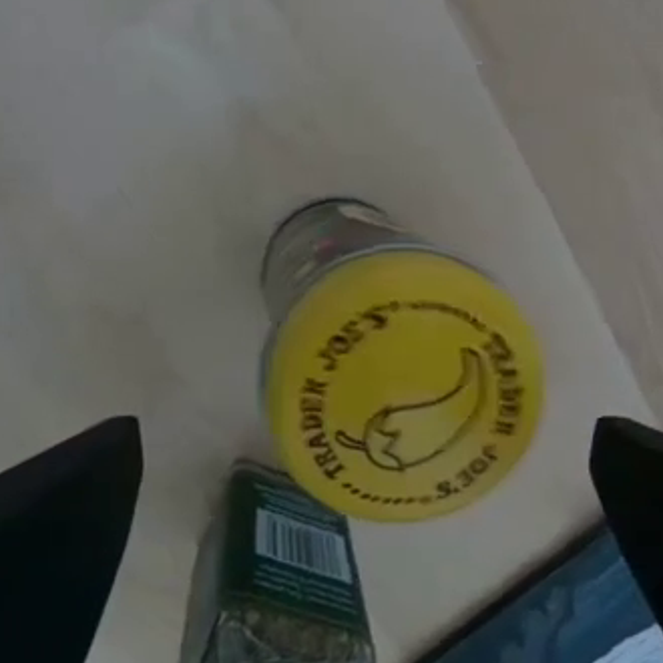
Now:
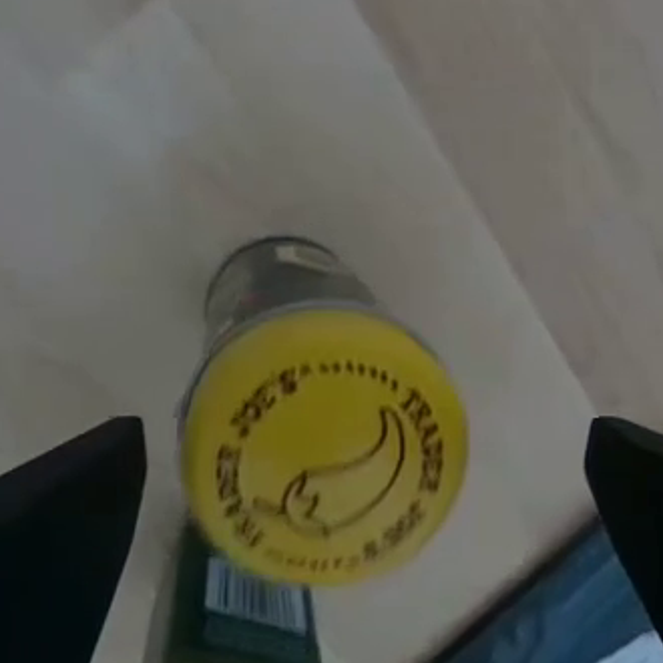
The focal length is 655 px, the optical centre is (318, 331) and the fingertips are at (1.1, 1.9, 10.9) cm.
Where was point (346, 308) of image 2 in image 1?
[432, 251]
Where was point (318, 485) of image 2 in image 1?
[400, 420]
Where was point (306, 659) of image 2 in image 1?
[351, 607]
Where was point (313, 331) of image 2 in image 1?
[401, 270]
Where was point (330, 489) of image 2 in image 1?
[411, 425]
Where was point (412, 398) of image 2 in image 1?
[494, 341]
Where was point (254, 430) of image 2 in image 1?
[341, 363]
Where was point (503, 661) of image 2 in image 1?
[533, 631]
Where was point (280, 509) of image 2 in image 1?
[360, 443]
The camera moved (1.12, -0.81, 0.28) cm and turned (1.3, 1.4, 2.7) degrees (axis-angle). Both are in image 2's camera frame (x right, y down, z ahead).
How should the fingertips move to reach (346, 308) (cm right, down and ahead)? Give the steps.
In image 1: (432, 251)
Lens distortion: small
Corrected for the turn = (432, 251) rotated by (-1.3, -1.4, -2.7) degrees = (412, 261)
Disparity in x = 412 - 346 = 66 px
Pixels from centre = 412 - 318 = 94 px
Depth = (focal length × move right - pixels from centre × move ahead) / disparity = (655 × 1.12 - 94 × 0.28) / 66 = (733.6 - 26.32) / 66 = 707.28 / 66 = 10.7 cm
Right of the camera = (x - centre x) × depth / focal length = (346 - 318) × 10.7 / 655 = 0.5 cm
Down from the camera = (y - centre y) × depth / focal length = (308 - 331) × 10.7 / 655 = -0.4 cm
From the fingertips = (right, down, depth) - fingertips = (0.5, -0.4, 10.7) - (1.1, 1.9, 10.9) = (-0.6, -2.3, -0.2) cm
If I closed now, would that point be between the fingertips? no
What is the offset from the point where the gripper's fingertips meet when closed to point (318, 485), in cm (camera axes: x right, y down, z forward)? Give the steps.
In image 1: (400, 420)
Lens distortion: small
Corrected for the turn = (400, 420) rotated by (-1.3, -1.4, -2.7) degrees = (388, 431)
Disparity in x = 388 - 318 = 70 px
Pixels from centre = 388 - 318 = 70 px
Depth = (focal length × move right - pixels from centre × move ahead) / disparity = (655 × 1.12 - 70 × 0.28) / 70 = (733.6 - 19.6) / 70 = 714 / 70 = 10.2 cm
Right of the camera = (x - centre x) × depth / focal length = (318 - 318) × 10.2 / 655 = 0.0 cm
Down from the camera = (y - centre y) × depth / focal length = (485 - 331) × 10.2 / 655 = 2.4 cm
From the fingertips = (right, down, depth) - fingertips = (0.0, 2.4, 10.2) - (1.1, 1.9, 10.9) = (-1.1, 0.5, -0.7) cm
If I closed now, would that point be between the fingertips? yes
